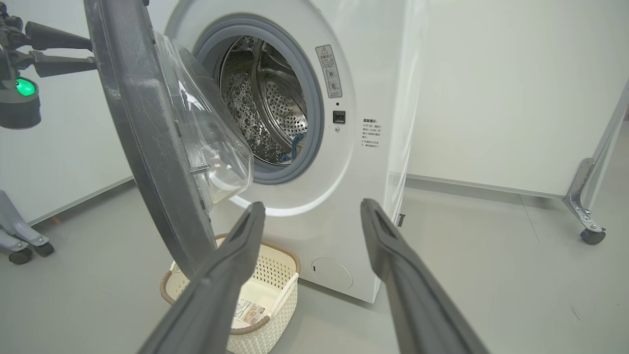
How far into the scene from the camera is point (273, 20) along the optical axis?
39.9cm

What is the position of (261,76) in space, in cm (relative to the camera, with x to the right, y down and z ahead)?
(-17.3, -31.9, 79.4)

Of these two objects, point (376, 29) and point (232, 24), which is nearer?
point (376, 29)

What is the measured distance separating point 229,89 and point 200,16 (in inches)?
9.34

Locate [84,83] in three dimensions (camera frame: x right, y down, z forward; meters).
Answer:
(-0.957, -0.377, 0.974)

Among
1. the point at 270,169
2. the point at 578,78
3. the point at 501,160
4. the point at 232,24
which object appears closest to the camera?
the point at 232,24

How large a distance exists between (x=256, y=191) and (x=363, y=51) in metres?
0.399

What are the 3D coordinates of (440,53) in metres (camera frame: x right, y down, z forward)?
(0.451, -0.431, 0.860)

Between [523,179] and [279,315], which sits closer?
[279,315]

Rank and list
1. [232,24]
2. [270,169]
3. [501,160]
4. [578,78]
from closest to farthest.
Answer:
[232,24]
[270,169]
[578,78]
[501,160]

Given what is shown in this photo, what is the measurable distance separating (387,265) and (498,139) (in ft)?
3.558

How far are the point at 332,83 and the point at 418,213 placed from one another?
0.744m

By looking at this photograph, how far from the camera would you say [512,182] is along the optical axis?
0.953 metres

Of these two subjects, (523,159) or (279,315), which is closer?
(279,315)

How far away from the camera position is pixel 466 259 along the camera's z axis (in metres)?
0.741

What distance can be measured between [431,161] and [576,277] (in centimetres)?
57.4

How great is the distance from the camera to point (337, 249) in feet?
1.800

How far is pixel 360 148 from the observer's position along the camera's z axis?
0.417m

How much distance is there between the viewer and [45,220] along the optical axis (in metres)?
1.039

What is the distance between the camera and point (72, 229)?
0.974 metres

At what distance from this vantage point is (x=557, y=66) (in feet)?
2.477

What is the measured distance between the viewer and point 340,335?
54.8 centimetres

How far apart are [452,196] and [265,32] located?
1013 millimetres
